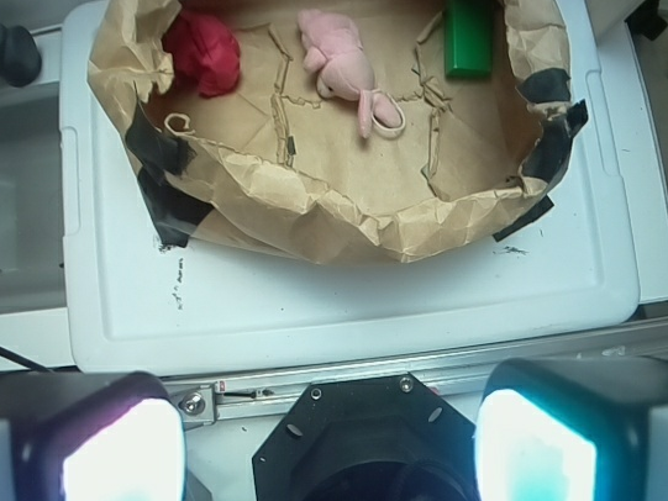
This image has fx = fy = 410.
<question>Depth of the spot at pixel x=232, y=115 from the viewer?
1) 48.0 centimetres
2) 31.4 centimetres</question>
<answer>2) 31.4 centimetres</answer>
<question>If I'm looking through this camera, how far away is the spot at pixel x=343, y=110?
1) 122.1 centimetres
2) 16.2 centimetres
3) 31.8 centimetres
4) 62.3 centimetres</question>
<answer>3) 31.8 centimetres</answer>
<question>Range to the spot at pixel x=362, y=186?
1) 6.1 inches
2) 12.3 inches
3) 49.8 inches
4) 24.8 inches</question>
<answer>2) 12.3 inches</answer>
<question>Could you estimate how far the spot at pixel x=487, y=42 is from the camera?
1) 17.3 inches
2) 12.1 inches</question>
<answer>2) 12.1 inches</answer>
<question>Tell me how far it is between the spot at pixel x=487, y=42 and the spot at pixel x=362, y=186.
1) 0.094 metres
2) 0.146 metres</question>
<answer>2) 0.146 metres</answer>
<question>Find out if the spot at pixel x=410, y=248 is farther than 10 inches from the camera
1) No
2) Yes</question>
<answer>1) No</answer>
